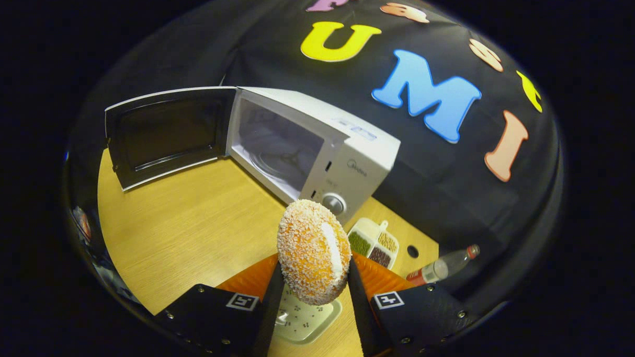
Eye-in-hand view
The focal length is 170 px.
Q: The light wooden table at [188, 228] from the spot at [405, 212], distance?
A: About 68.5 centimetres
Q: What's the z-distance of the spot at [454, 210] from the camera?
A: About 47.3 centimetres
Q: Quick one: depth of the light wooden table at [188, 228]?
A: About 24.5 centimetres
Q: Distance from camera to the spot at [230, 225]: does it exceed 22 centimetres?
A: Yes
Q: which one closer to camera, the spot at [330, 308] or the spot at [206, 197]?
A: The spot at [330, 308]
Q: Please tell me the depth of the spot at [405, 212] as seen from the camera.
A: About 57.1 centimetres
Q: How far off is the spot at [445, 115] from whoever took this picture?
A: About 40.5 centimetres
